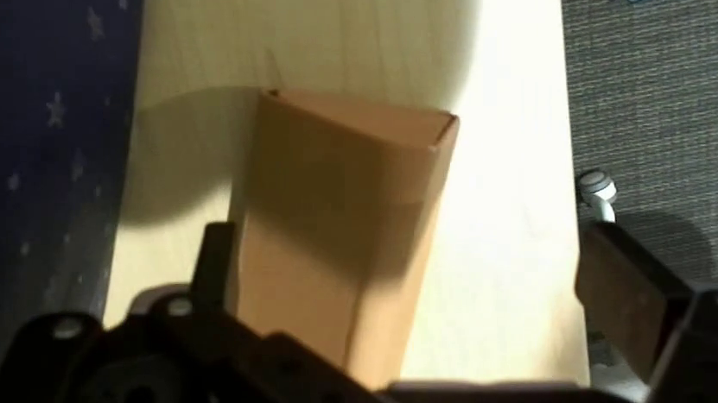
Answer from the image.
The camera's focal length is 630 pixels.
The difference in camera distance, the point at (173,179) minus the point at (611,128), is -33.6 inches.
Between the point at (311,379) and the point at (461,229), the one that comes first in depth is the point at (311,379).
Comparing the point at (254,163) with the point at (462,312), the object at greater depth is the point at (462,312).
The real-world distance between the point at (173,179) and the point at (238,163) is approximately 1.0 inches.
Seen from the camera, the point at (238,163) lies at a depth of 9.2 inches.
